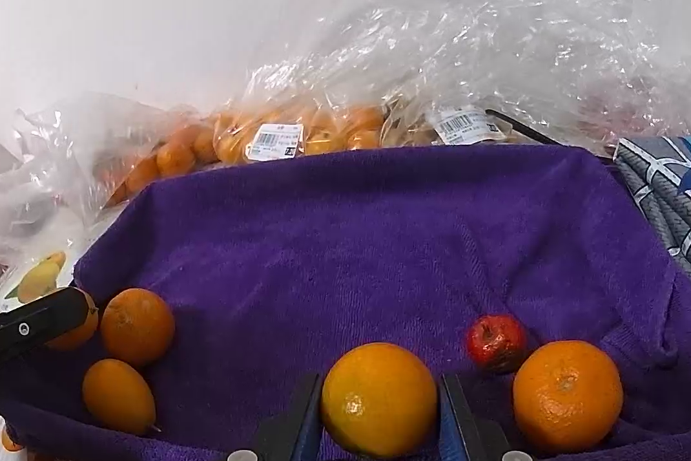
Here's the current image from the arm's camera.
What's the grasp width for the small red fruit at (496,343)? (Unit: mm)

24 millimeters.

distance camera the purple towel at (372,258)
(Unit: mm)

220 millimeters.

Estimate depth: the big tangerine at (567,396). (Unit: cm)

11.5 centimeters.

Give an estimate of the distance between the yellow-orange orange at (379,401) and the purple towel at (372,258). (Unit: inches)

5.0 inches.

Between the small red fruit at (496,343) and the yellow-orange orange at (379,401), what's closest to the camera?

The yellow-orange orange.

